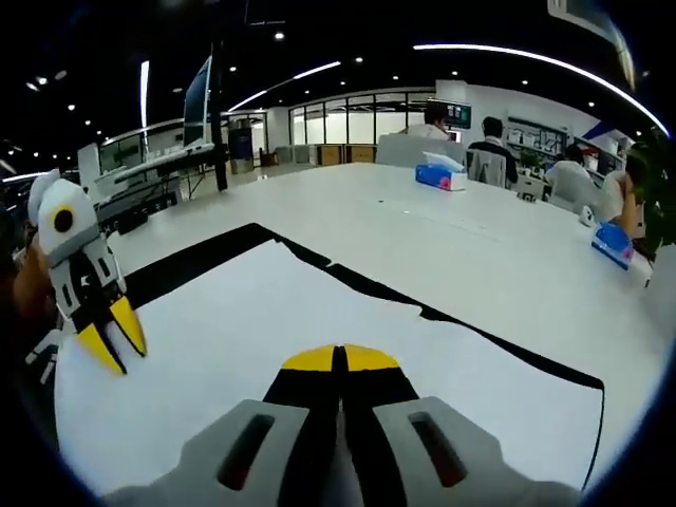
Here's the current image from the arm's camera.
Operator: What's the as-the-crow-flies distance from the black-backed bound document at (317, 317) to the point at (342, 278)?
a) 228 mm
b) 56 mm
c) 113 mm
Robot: b)
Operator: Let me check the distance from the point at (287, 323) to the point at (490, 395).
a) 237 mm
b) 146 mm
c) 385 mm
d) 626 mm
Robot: b)
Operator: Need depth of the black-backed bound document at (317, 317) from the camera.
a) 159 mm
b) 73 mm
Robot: a)
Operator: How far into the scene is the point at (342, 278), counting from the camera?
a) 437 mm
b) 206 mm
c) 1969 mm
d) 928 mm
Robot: b)
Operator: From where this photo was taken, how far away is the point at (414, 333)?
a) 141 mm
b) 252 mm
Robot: a)
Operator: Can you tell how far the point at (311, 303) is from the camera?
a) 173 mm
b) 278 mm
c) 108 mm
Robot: a)
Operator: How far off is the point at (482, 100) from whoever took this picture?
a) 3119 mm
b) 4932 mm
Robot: a)
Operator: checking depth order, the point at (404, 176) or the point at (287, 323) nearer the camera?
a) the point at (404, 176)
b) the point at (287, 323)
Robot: b)
